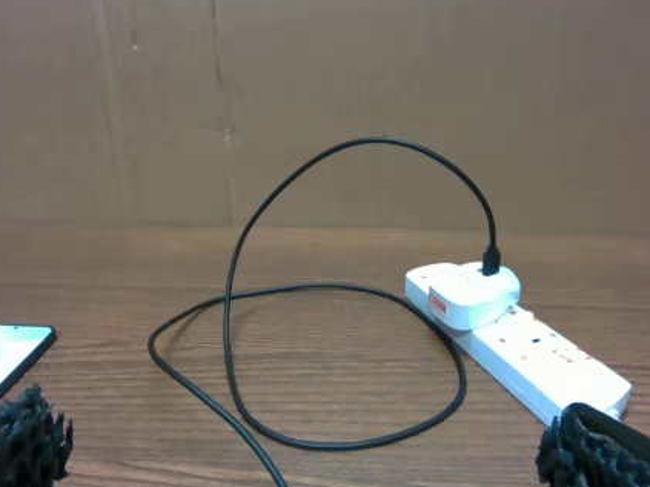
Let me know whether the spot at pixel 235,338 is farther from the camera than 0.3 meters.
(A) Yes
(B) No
(A) Yes

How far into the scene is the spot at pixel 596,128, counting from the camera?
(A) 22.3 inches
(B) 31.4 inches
(A) 22.3 inches

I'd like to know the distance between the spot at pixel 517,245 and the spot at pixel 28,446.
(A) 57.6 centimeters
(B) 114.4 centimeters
(A) 57.6 centimeters

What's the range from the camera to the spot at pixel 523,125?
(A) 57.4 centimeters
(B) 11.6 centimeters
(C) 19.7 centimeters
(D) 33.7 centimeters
(A) 57.4 centimeters

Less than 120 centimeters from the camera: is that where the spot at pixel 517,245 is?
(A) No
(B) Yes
(B) Yes

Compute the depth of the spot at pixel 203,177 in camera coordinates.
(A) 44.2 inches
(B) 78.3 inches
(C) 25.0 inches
(C) 25.0 inches

